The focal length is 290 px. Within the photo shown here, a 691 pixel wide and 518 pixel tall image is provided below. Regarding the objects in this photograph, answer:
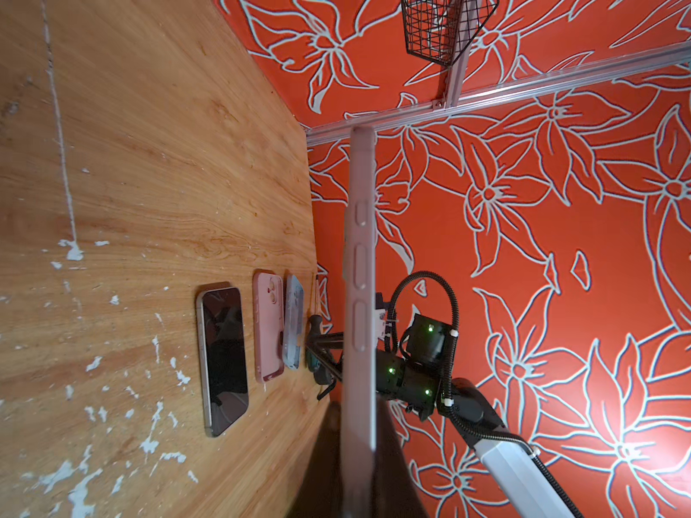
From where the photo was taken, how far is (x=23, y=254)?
18.4cm

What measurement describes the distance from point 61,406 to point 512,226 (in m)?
0.81

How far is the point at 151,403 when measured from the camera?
0.26 m

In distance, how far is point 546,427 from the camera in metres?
0.67

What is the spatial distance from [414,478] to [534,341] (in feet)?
1.39

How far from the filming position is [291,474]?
1.579 ft

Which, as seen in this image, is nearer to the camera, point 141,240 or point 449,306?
point 141,240

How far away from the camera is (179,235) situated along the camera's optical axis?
308 mm

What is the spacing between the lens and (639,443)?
24.56 inches

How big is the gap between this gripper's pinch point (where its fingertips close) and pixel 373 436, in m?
0.03

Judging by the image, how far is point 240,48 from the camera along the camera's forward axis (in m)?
0.48

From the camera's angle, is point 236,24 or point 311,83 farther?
point 311,83

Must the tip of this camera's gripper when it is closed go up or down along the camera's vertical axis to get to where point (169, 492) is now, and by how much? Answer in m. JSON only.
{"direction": "down", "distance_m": 0.143}

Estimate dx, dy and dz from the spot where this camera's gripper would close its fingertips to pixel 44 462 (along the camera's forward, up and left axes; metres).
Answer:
(0.090, -0.068, 0.184)

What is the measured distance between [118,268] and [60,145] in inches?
3.60

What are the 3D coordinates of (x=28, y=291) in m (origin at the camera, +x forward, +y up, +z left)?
(0.185, -0.019, 0.196)

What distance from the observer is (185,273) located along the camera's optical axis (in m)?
0.31

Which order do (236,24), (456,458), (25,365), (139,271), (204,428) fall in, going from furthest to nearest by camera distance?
(456,458), (236,24), (204,428), (139,271), (25,365)

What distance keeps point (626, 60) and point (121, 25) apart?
0.98 meters

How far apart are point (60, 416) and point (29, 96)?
198 millimetres

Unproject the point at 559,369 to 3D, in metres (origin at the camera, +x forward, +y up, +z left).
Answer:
(0.667, -0.237, -0.493)

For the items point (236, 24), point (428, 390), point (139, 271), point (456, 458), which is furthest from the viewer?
point (456, 458)

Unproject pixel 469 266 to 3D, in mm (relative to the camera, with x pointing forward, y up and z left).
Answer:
(729, -16, -315)

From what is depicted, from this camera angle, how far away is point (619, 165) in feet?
2.18

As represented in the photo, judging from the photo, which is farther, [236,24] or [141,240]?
[236,24]

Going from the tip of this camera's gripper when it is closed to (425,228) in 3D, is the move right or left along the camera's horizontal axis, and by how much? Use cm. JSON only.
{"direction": "right", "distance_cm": 21.1}

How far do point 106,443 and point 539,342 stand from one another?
783mm
